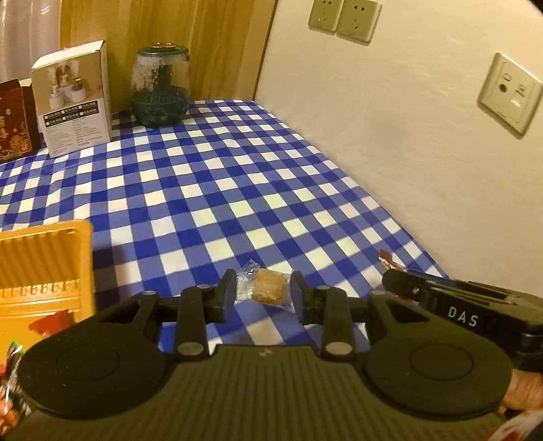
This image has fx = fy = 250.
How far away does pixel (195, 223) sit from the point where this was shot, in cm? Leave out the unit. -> 30.8
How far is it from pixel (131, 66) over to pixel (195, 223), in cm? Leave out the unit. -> 40.7
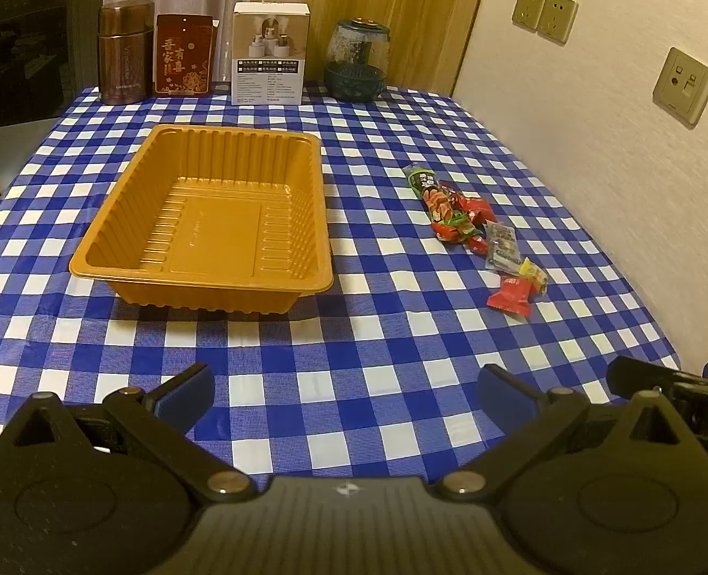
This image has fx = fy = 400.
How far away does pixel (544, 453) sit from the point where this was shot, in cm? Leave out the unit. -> 6.9
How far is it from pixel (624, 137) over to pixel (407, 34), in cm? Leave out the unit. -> 52.8
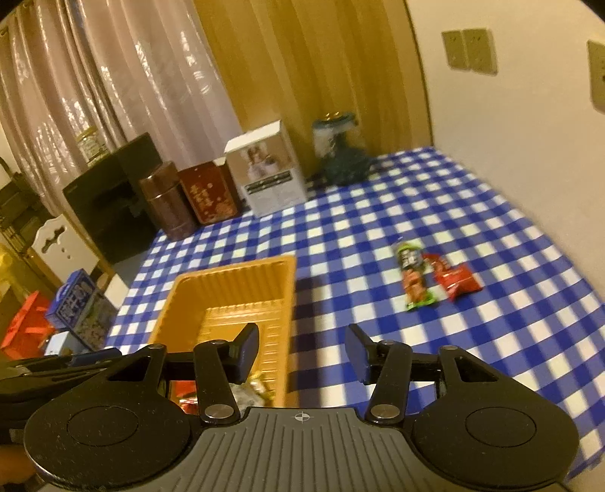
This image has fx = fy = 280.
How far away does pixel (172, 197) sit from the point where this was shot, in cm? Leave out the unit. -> 64.3
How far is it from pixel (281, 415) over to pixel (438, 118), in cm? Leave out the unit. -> 78.2
